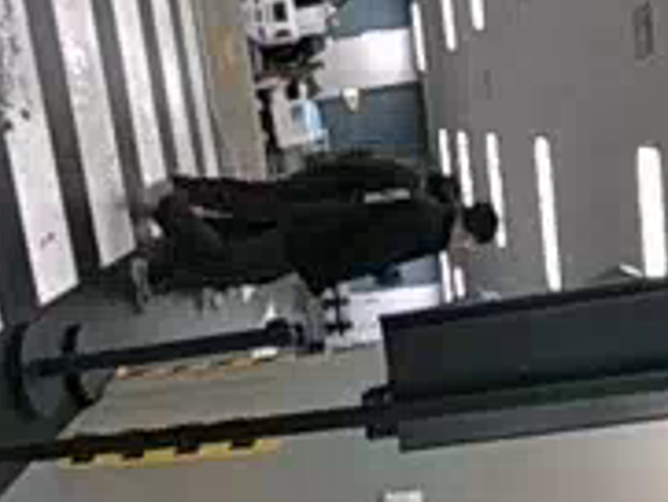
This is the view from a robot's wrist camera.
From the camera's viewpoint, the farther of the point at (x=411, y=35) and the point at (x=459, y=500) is the point at (x=411, y=35).
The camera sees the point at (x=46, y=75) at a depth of 3.1 metres.
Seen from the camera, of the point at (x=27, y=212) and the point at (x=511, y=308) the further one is the point at (x=27, y=212).
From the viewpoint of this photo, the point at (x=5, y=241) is 2.5 metres away.
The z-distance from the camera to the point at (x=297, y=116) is 9.9 metres.
